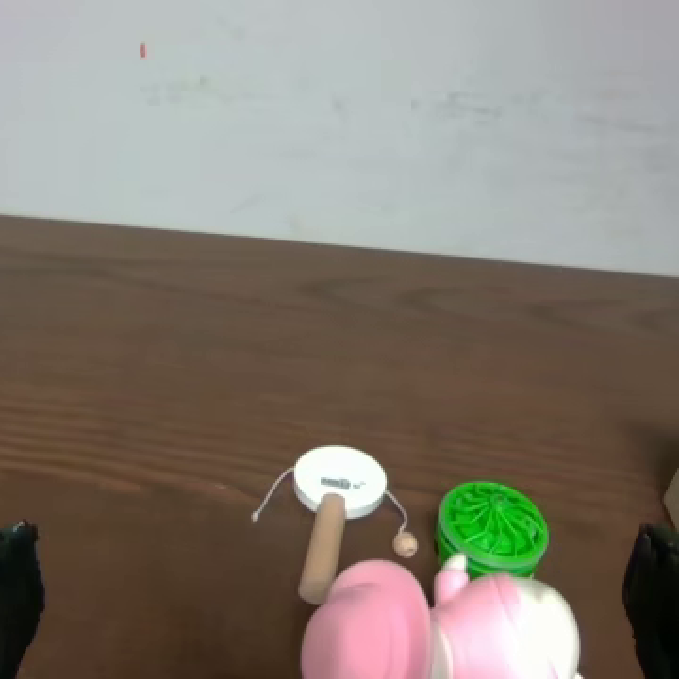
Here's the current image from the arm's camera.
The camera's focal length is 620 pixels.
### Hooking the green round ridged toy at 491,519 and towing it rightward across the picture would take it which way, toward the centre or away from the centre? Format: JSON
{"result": "away from the centre"}

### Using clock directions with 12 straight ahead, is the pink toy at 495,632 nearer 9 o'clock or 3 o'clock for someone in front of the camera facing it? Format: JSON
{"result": "9 o'clock"}

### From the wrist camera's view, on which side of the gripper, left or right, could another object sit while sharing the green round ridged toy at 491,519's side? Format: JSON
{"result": "right"}

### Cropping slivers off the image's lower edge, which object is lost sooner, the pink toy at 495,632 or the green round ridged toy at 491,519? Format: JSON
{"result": "the pink toy"}

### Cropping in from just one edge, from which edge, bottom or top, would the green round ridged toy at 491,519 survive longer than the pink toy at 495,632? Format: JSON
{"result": "bottom"}

